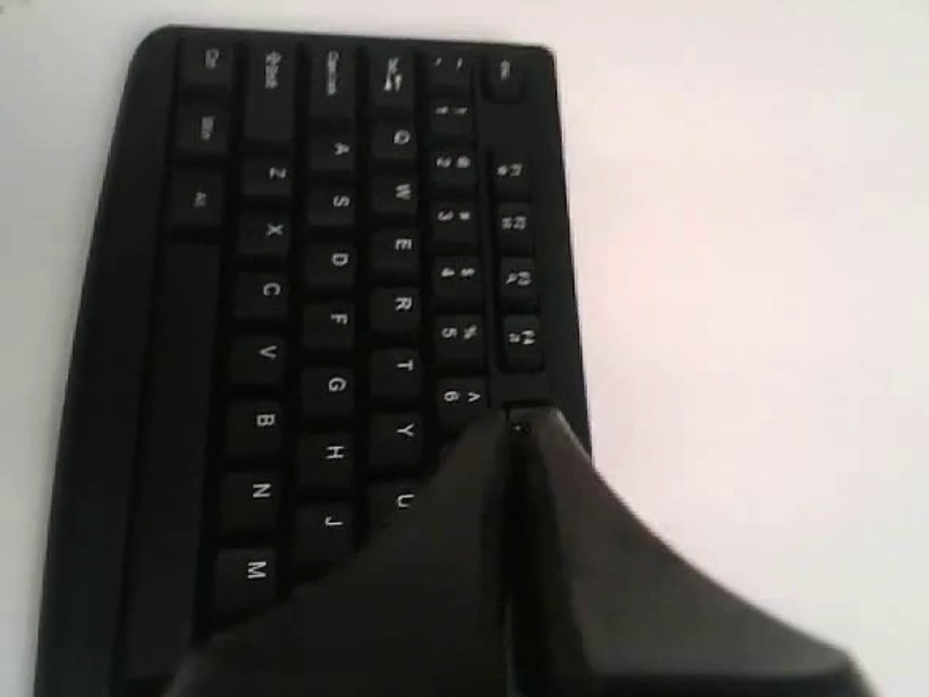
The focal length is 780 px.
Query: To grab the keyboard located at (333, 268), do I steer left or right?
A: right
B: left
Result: B
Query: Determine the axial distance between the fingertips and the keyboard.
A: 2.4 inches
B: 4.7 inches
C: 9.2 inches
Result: B
